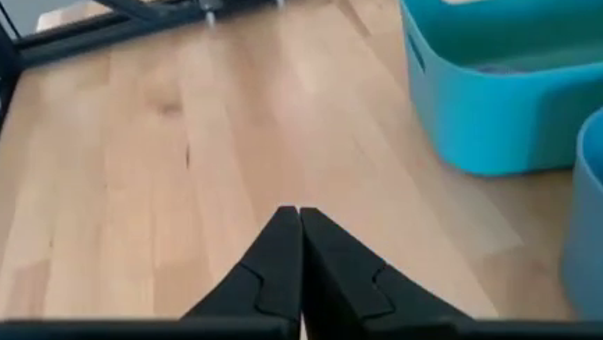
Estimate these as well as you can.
[INFO] 3D dist the surface at (131, 98) to the surface at (185, 304): 301mm
[INFO] real distance the surface at (215, 158) to the surface at (362, 197): 154mm
[INFO] nearer the camera, the surface at (362, 197) or the surface at (312, 22): the surface at (362, 197)
[INFO] farthest of the surface at (131, 98) and the surface at (332, 289): the surface at (131, 98)
[INFO] farther object (the surface at (215, 158) | the surface at (185, 304)): the surface at (215, 158)
[INFO] the surface at (183, 16) depth value: 646mm
